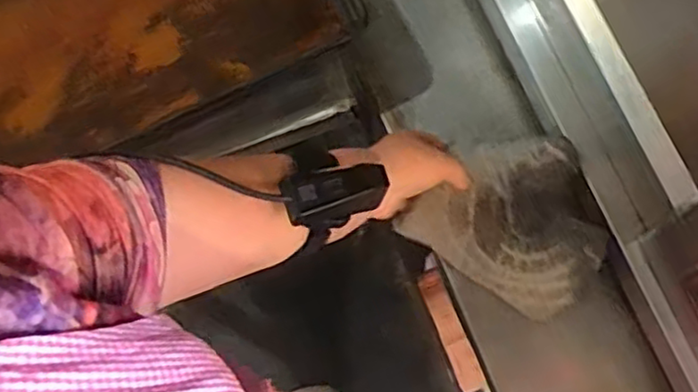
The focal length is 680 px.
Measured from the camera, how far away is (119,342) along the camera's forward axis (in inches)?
11.49

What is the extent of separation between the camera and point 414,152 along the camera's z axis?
579 mm

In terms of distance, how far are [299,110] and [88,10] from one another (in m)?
0.270

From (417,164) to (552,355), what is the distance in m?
0.243

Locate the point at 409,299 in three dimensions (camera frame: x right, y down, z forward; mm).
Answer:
(119, 204, 1349)

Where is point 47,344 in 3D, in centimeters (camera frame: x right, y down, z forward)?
(-11.4, 5.6, 25.9)

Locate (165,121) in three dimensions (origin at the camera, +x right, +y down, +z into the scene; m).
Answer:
(-0.189, -0.076, 0.704)

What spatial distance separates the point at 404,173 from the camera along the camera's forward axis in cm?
56.4

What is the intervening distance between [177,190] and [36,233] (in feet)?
0.398

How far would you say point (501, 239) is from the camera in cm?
61.0

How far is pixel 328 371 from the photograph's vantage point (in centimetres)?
135.8

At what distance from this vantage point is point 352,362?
4.455 feet

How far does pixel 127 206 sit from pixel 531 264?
36.6 centimetres

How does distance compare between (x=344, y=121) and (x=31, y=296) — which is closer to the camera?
(x=31, y=296)

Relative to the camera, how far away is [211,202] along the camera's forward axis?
0.440 m

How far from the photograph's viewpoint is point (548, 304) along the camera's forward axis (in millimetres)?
621

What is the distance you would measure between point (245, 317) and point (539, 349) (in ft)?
2.690

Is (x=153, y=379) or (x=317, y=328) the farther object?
(x=317, y=328)

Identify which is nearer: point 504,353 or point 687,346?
point 687,346

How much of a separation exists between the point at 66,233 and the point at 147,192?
8.0 cm

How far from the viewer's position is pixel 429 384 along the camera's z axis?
1.315 meters

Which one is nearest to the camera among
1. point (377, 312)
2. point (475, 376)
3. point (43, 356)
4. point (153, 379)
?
point (43, 356)

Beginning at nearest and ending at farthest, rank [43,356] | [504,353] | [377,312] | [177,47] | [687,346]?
[43,356]
[687,346]
[504,353]
[177,47]
[377,312]
